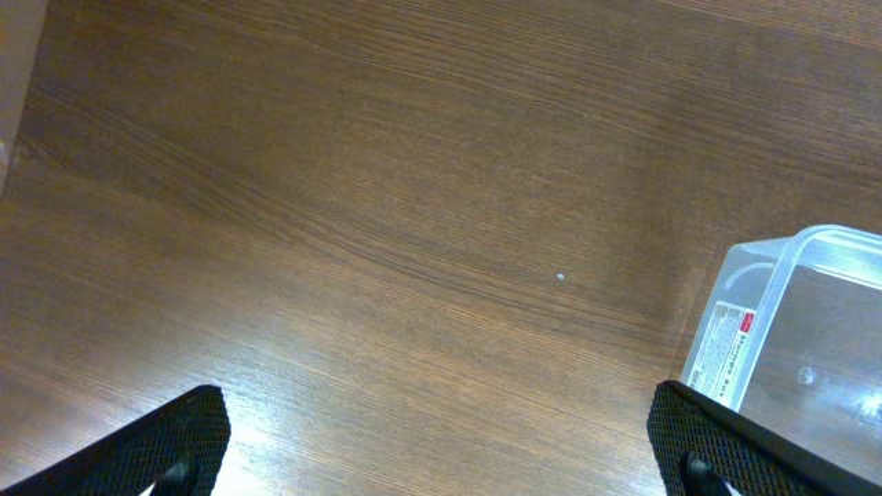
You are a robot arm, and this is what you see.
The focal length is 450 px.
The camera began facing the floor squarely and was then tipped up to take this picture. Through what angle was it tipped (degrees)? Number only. 9
